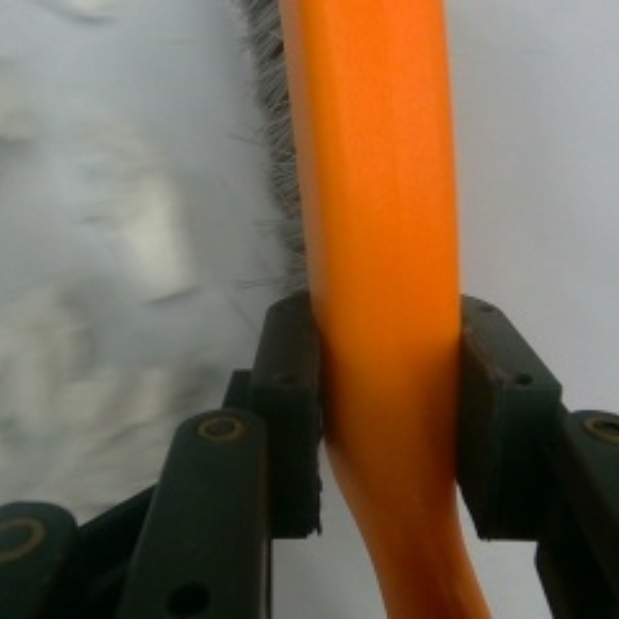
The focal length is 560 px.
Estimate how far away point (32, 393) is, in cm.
14.8
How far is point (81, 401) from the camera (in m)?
0.148
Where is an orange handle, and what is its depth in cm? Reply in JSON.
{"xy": [364, 55], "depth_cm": 7.8}
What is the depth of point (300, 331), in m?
0.092
